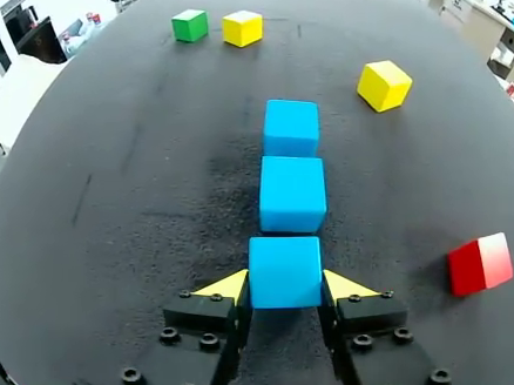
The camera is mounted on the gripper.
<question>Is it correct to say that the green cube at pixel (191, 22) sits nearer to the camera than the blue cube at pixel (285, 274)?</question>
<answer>no</answer>
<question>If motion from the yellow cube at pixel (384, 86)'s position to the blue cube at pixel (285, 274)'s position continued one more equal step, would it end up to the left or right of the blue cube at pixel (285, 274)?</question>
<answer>left</answer>
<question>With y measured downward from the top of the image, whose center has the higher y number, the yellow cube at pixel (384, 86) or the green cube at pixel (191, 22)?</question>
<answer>the yellow cube</answer>
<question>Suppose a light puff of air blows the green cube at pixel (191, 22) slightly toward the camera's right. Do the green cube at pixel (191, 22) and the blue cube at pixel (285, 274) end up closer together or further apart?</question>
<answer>closer together</answer>
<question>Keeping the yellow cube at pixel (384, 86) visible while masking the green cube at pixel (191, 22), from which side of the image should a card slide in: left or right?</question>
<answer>left</answer>
